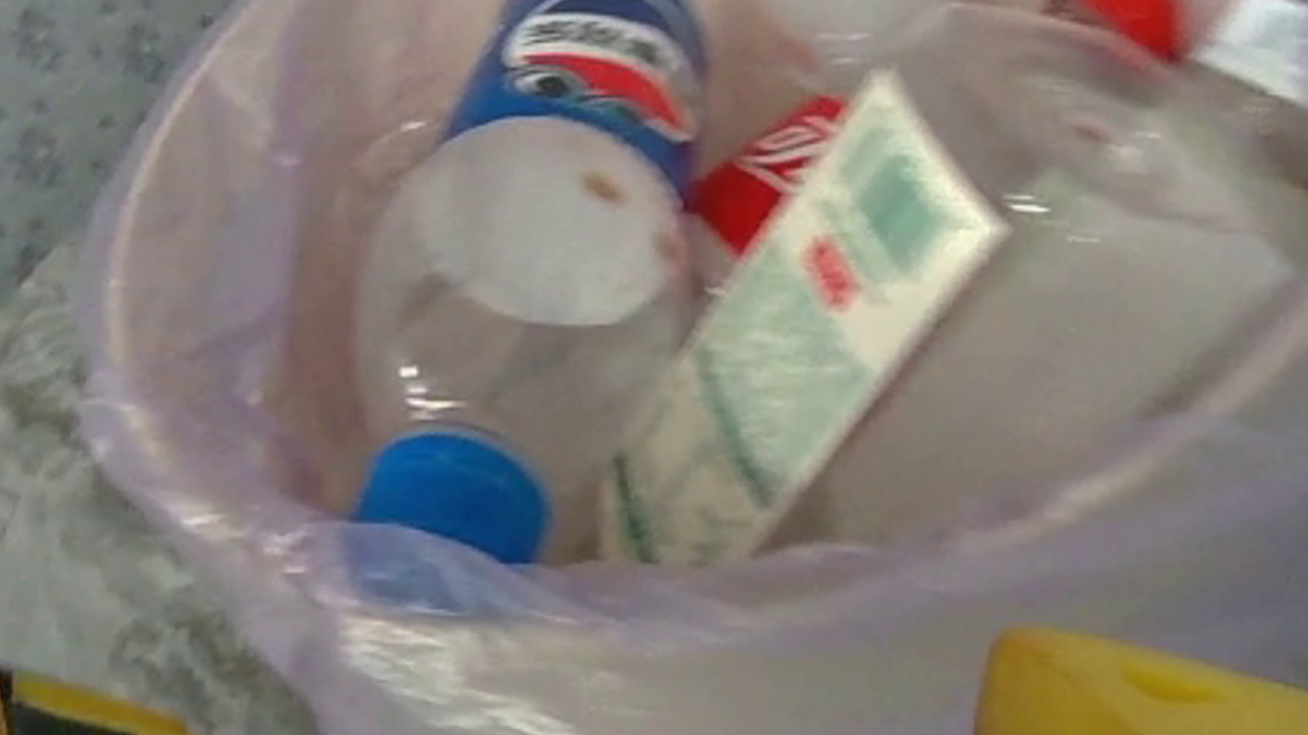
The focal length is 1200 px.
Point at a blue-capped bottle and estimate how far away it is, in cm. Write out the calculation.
Location: (525, 280)
Edges: (389, 208), (695, 297)
Span in the image = sqrt((695 - 389)^2 + (297 - 208)^2) = 319 px
True span: about 6.1 cm
Distance from the camera = focal length * true span / span in the image = 1200 * 6.1 / 319 = 22.9 cm
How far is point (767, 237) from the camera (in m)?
0.206
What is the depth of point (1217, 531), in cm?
13.9
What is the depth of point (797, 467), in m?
0.195
